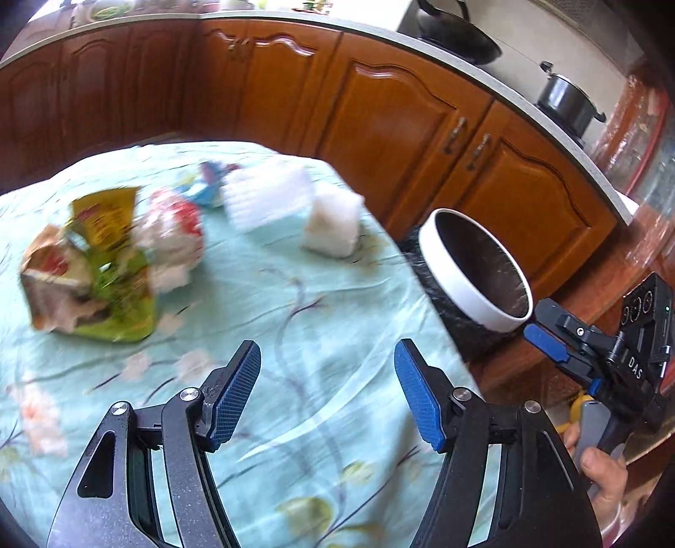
Prompt: Say the depth of the point at (x=305, y=194). Roughly is fine.
Response: Close to 0.23 m.

Prompt: Depth estimate for the point at (x=315, y=138), please. Roughly is fine.
Response: Approximately 0.76 m.

Prompt: Depth estimate for the point at (x=170, y=111), please. Roughly is fine.
Response: Its depth is about 1.03 m.

Prompt: How much distance separates the camera from the point at (x=200, y=121)? Roughly is fine.
Response: 1.04 m or so.

Prompt: Which of the point at (x=358, y=87) and the point at (x=390, y=259) is at the front, depth-wise?
Response: I'd say the point at (x=390, y=259).

Prompt: how far between the point at (x=170, y=111) and the point at (x=390, y=259)
Roughly is fine.
Response: Somewhere around 1.48 m.

